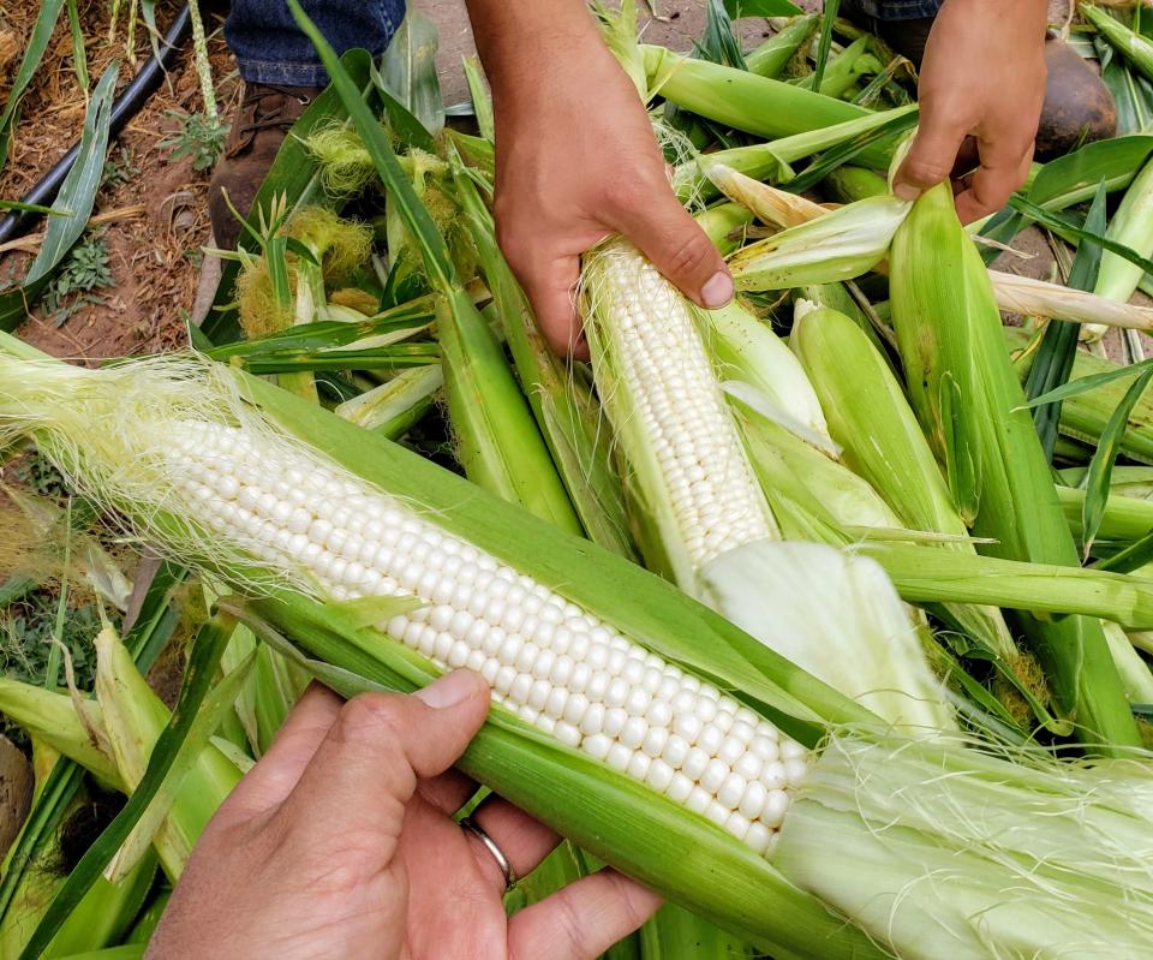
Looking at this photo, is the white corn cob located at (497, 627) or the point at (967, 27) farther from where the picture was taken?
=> point at (967, 27)
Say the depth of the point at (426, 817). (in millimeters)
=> 315
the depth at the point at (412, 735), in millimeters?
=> 271
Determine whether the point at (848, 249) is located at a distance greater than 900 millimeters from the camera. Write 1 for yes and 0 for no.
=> 0
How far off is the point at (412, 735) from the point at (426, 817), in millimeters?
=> 56
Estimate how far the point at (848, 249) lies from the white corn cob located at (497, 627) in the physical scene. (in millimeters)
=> 208
